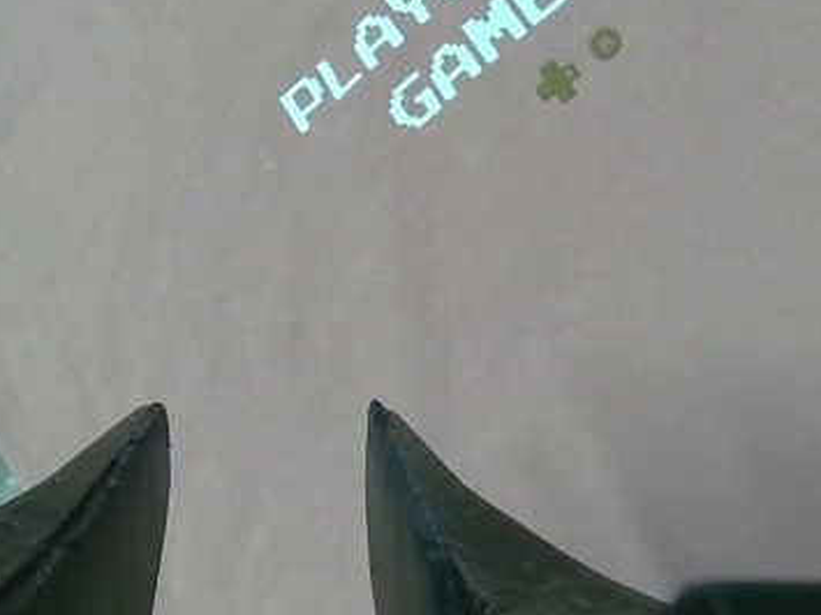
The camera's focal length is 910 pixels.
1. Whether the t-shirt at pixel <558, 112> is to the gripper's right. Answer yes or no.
yes
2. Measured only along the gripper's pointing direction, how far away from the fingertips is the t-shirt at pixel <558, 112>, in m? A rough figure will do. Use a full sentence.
Measured along the approach axis, the fingertips are short of the t-shirt at pixel <558, 112> by 0.10 meters.
